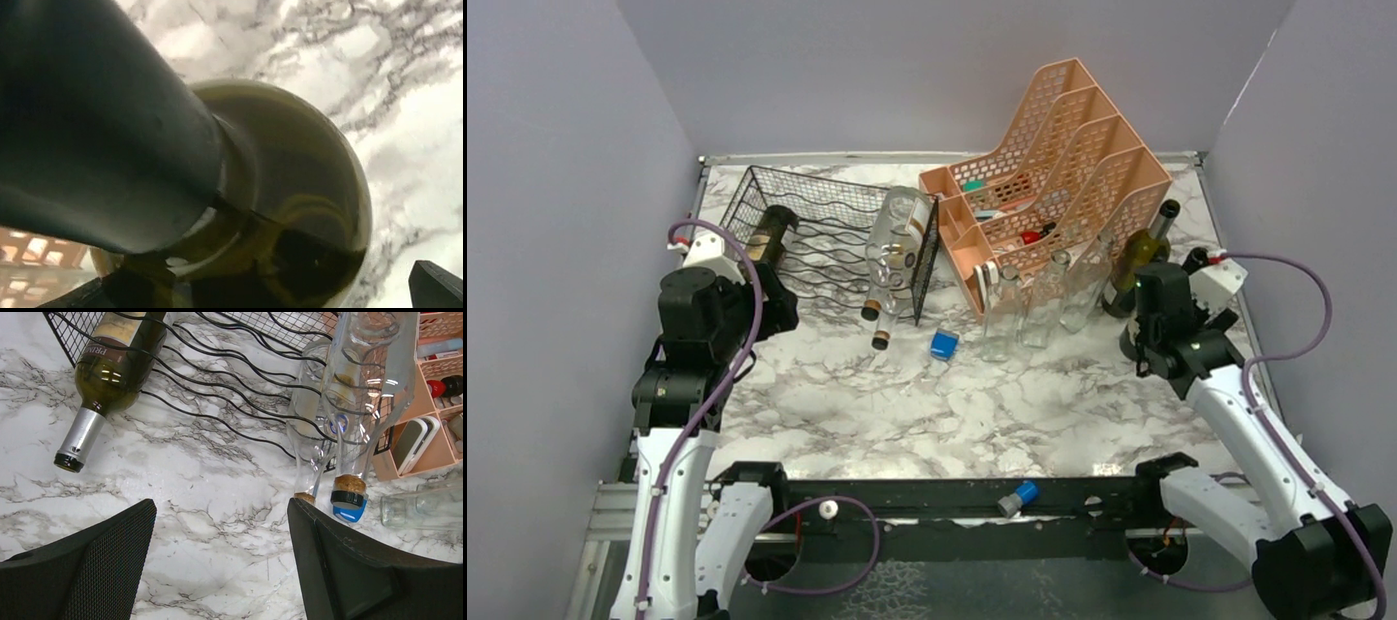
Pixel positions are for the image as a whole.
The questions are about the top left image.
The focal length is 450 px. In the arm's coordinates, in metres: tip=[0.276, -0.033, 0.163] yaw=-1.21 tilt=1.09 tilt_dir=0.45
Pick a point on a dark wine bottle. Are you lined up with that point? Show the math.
Dark wine bottle: pixel (270, 243)
Where the gripper would land if it went straight down: (279, 271)
Offset right in the image ~ 0.008 m (as if seen from straight overhead; perspective puts the point's pixel left of the landing spot)
Offset up in the image ~ 0.002 m
Image right, in the arm's axes = (cos(yaw), sin(yaw)) = (cos(-1.21), sin(-1.21)) = (0.353, -0.936)
Image up, in the arm's axes = (-sin(yaw), cos(yaw)) = (0.936, 0.353)
Move = offset right * image right + offset up * image up = 0.008 * (0.353, -0.936) + 0.002 * (0.936, 0.353) = (0.005, -0.007) m
Goal = tip + move = (0.276, -0.033) + (0.005, -0.007) = (0.281, -0.040) m
Distance to move = sqrt(0.005**2 + (-0.007)**2) = 0.009 m
Lined up (within 0.02 m)? 0.009 < 0.02, so yes
